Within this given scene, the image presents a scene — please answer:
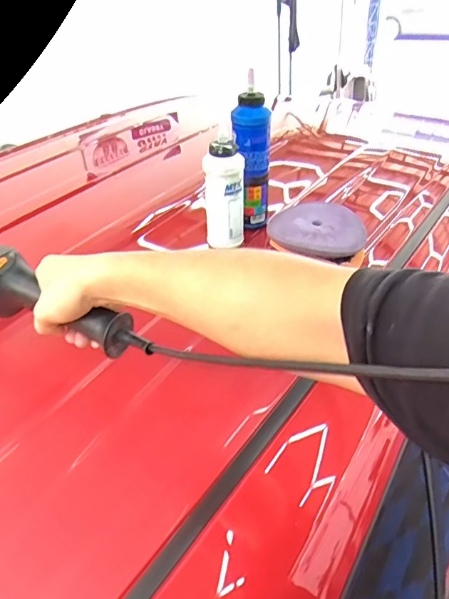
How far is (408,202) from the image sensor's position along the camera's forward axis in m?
2.450

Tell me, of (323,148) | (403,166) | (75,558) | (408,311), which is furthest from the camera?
(323,148)

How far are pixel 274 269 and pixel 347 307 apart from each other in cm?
6.4

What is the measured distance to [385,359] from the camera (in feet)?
0.876

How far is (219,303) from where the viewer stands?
348 mm

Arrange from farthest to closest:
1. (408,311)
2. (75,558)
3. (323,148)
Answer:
1. (323,148)
2. (75,558)
3. (408,311)

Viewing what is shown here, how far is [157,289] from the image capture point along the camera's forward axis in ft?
1.275

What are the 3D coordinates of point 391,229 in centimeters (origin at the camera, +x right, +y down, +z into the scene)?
(97.4, -40.9, 269.6)

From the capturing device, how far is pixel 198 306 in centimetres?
36.2

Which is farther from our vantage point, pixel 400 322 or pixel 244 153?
pixel 244 153

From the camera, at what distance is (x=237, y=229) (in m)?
0.736

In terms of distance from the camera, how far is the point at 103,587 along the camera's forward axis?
0.662 meters

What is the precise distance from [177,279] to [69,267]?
0.444 feet

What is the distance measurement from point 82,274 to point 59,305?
0.130 ft

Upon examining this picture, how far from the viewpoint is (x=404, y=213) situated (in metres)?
2.599

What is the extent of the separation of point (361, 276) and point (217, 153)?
0.431 meters

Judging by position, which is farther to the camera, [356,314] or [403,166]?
[403,166]

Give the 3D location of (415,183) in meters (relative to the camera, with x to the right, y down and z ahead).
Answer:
(0.862, -0.524, 2.092)

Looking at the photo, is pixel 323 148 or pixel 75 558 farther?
pixel 323 148

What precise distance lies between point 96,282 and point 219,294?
136 millimetres

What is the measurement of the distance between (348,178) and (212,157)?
157.1 cm

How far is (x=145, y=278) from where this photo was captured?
0.394 m

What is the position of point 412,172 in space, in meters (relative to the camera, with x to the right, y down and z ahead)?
(0.793, -0.534, 1.954)
